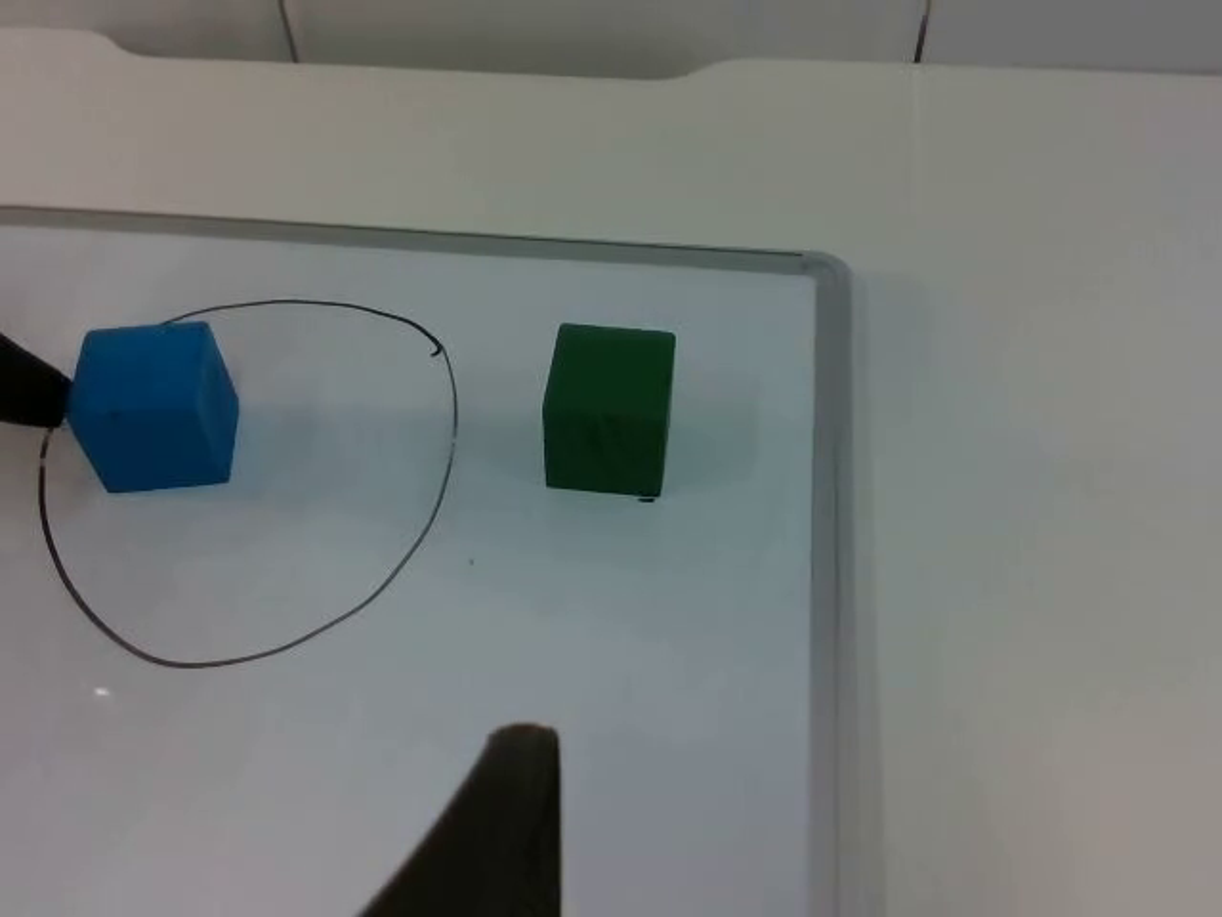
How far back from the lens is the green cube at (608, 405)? Approximately 45.0 centimeters.
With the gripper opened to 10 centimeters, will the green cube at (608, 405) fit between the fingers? Yes.
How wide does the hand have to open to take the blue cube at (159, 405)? Approximately 7.4 centimeters.
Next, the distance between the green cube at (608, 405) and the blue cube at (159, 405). Approximately 17.4 centimeters.
